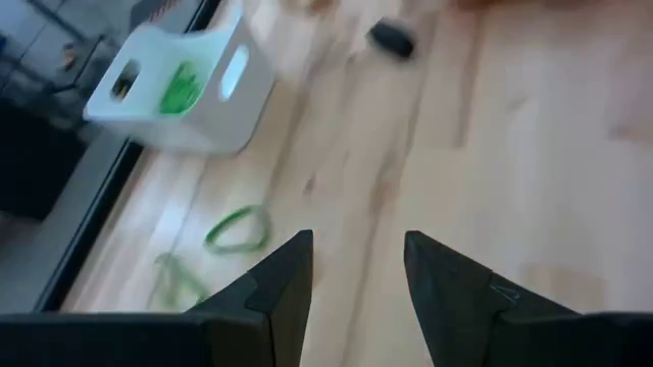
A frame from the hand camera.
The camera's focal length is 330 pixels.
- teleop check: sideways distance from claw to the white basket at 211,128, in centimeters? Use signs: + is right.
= -12.5
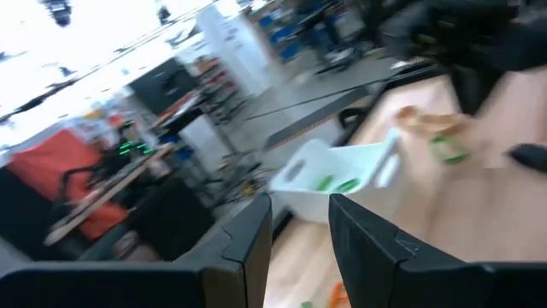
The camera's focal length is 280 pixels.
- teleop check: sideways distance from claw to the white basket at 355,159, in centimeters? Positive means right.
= 12.7
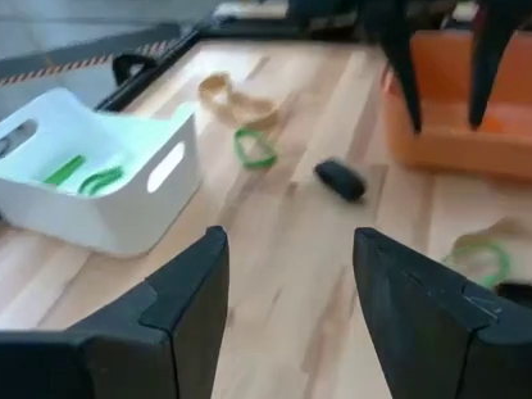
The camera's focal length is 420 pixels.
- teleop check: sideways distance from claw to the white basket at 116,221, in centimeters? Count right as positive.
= -11.9
